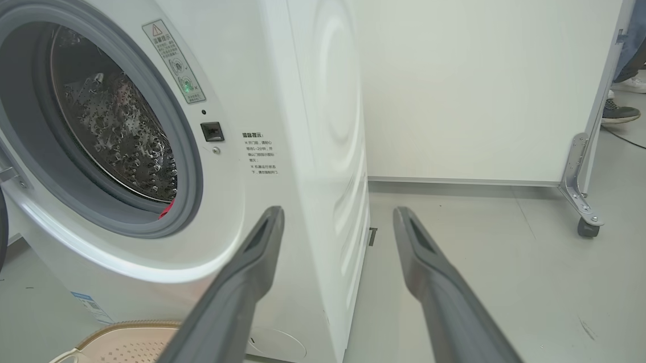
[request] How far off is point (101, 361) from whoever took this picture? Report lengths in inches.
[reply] 18.2
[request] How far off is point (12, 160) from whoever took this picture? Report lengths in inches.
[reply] 16.6
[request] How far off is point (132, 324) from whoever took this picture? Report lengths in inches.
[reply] 18.5
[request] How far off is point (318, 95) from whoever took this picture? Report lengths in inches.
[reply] 13.8
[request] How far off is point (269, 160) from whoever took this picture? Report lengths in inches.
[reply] 11.3
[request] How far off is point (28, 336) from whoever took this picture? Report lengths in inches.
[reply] 25.5
